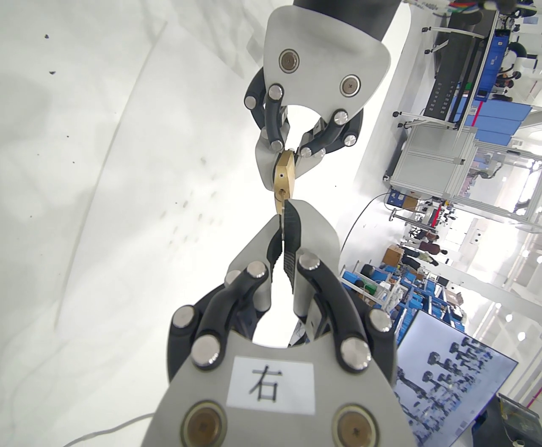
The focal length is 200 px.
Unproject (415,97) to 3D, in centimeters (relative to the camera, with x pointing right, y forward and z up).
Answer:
(196.0, 272.7, 157.6)

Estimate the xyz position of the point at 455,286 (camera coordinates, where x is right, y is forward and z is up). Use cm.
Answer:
(503.7, 533.8, -212.7)

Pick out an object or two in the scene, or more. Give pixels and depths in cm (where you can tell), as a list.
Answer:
- lock (283, 173): 14.5 cm
- stiff key (280, 210)

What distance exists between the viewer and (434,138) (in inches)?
102.92

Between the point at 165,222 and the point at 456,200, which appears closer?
the point at 165,222

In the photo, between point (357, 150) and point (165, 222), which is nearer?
point (165, 222)

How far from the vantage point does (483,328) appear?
490.8 cm

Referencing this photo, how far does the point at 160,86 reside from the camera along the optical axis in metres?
0.166

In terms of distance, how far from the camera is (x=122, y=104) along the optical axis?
0.153m

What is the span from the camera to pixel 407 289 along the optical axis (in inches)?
175.64

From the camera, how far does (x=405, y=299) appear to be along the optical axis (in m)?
3.933

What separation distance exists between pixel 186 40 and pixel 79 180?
5.84 inches

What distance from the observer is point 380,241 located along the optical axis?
4.205 m

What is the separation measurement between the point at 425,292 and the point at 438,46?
477.2 cm

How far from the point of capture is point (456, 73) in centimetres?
213.4

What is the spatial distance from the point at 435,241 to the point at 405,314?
3.568m

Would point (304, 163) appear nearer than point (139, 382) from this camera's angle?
Yes

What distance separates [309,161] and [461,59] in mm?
3304
